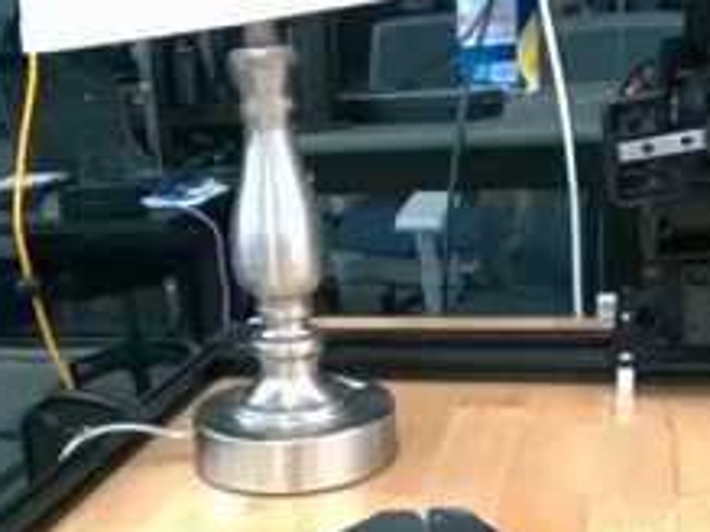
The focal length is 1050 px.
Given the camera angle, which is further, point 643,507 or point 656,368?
point 656,368

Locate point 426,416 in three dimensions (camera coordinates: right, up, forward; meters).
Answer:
(0.048, -0.104, 0.715)

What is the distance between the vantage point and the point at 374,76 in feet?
4.508

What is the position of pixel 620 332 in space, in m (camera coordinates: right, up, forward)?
(0.196, -0.050, 0.780)

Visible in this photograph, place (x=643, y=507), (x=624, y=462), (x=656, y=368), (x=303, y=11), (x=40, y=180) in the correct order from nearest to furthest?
(x=303, y=11) → (x=643, y=507) → (x=624, y=462) → (x=656, y=368) → (x=40, y=180)

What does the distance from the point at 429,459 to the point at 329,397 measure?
0.073m

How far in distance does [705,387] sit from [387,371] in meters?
0.232

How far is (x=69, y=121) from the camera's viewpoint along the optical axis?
11.206 ft

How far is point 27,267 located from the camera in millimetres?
2232

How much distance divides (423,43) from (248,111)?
804mm

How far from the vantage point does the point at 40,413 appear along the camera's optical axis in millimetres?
694

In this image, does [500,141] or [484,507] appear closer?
[484,507]

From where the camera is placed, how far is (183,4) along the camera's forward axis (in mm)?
506

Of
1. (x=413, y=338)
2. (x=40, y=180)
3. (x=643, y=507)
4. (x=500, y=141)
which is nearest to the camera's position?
(x=643, y=507)

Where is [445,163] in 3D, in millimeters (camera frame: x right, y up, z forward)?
(96, 106, 1145)

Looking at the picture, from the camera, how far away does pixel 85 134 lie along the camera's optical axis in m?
3.423

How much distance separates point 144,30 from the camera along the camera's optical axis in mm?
509

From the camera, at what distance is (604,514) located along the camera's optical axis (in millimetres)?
549

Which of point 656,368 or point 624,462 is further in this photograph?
point 656,368

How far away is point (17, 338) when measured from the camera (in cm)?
398.7

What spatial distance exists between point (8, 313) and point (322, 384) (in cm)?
356.0

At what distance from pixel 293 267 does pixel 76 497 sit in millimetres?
187

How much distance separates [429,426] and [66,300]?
199.0 cm
